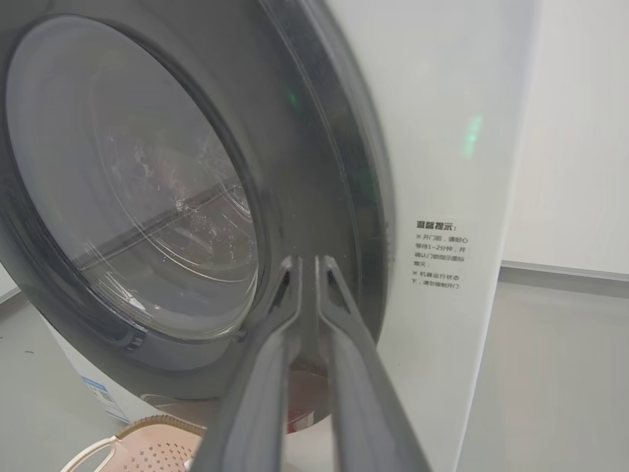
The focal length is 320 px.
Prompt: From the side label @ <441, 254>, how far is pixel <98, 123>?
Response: 316 millimetres.

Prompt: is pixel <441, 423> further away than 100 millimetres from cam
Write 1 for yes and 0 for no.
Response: 1

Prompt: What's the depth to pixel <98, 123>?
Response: 293 millimetres.

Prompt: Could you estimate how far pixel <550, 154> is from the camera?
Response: 664 millimetres.

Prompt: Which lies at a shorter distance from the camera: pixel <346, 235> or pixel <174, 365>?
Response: Pixel <346, 235>.

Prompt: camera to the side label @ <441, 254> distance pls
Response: 195 millimetres.

